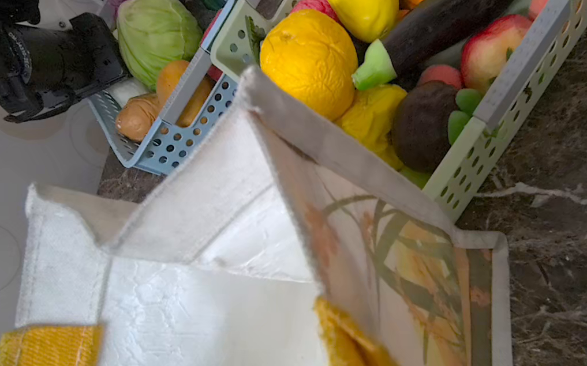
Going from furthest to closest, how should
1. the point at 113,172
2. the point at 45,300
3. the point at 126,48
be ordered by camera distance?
the point at 113,172
the point at 126,48
the point at 45,300

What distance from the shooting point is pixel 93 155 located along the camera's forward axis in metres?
0.750

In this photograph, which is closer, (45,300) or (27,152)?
(45,300)

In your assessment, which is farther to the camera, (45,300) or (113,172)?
(113,172)

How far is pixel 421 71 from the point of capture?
0.981 ft

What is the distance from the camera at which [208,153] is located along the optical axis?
0.135m

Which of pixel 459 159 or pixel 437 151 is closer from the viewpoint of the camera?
pixel 459 159

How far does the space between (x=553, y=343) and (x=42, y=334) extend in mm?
284

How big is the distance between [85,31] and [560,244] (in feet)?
1.691

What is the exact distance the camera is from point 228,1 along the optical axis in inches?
17.20

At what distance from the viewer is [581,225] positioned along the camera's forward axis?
0.228 m

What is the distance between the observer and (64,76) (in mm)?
458

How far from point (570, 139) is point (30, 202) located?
31.9cm

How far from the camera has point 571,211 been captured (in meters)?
0.234

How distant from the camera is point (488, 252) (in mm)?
258

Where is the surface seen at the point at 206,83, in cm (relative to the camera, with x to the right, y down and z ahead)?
(-8.4, -9.4, 45.3)

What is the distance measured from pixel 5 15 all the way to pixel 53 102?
0.081 m

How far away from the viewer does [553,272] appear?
229 millimetres

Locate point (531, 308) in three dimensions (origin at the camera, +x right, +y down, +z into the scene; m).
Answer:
(0.162, 0.080, 0.231)

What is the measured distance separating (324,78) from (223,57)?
0.554 ft

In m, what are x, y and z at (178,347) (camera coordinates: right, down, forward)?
(-0.059, 0.084, 0.218)

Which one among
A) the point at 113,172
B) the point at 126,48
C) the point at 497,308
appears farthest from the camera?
the point at 113,172

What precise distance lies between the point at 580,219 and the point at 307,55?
8.27 inches
